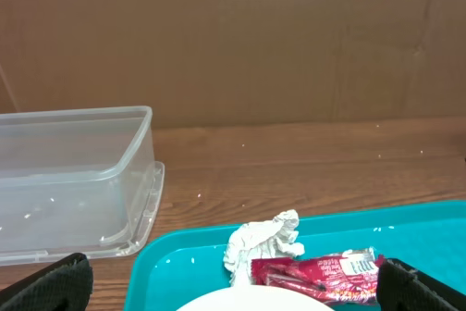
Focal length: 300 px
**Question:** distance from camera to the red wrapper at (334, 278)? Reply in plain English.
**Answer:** The z-distance from the camera to the red wrapper at (334, 278) is 27.3 cm.

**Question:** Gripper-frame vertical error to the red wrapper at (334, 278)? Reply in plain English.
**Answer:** Aligning the fingers with the red wrapper at (334, 278), as seen in the wrist camera, takes a vertical move of 14.2 cm down.

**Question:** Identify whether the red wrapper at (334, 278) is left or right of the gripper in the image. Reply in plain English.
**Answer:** To grasp the red wrapper at (334, 278), the jaws have to slide right.

